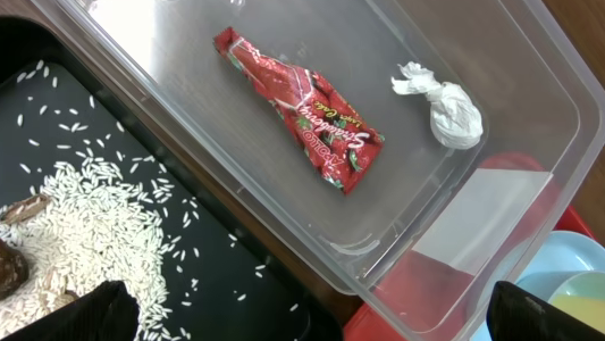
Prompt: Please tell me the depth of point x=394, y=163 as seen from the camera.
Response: 28.6 centimetres

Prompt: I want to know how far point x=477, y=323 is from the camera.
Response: 17.9 centimetres

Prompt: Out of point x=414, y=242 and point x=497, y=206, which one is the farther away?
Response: Point x=414, y=242

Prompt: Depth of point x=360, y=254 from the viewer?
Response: 27.3 centimetres

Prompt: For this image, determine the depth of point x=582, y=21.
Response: 35.3 centimetres

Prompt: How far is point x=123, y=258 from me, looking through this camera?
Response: 23.3 centimetres

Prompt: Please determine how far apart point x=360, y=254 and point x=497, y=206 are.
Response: 10.0 centimetres

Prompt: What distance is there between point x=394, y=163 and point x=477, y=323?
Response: 13.5 centimetres

